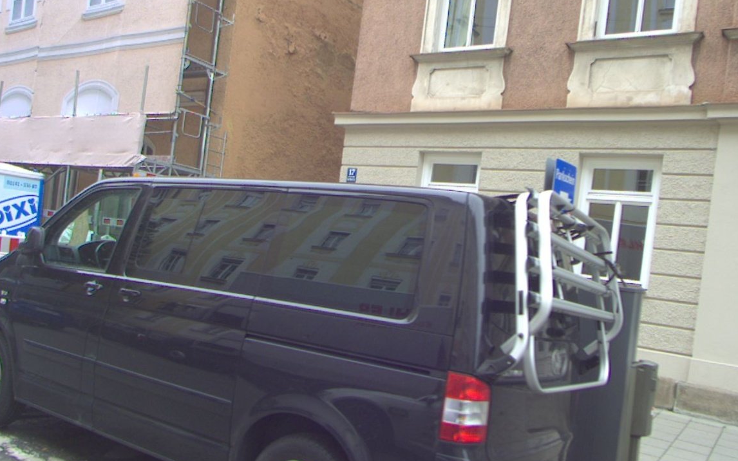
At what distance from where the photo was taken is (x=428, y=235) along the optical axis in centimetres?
286

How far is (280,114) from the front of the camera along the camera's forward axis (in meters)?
14.6

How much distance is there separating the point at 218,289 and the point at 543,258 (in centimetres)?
174

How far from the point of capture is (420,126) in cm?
1063

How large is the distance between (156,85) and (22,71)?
508cm

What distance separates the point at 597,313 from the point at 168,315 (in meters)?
2.50

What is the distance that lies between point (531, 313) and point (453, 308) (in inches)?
13.0

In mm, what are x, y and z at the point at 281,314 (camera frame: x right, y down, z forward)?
(-433, 402, 3128)

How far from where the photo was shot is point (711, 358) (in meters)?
7.88

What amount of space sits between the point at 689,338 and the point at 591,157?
9.03 ft

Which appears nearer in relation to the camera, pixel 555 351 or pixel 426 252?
pixel 426 252

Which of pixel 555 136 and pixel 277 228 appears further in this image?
pixel 555 136

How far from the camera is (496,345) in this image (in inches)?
104

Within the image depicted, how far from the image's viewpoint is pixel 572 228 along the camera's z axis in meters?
3.52

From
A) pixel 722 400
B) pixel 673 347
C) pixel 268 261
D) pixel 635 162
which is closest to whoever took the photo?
pixel 268 261

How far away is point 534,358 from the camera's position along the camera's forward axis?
2.63 meters

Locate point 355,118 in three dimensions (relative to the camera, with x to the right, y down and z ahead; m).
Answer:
(-0.24, -1.87, 11.23)

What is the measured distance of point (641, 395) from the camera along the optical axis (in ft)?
13.7

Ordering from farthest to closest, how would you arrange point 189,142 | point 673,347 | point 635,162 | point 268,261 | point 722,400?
1. point 189,142
2. point 635,162
3. point 673,347
4. point 722,400
5. point 268,261

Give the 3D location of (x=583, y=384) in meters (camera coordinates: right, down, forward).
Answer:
(1.39, 0.96, 4.07)

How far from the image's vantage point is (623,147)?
8820 millimetres

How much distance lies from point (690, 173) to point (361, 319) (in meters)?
6.85

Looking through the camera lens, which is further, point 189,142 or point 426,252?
point 189,142
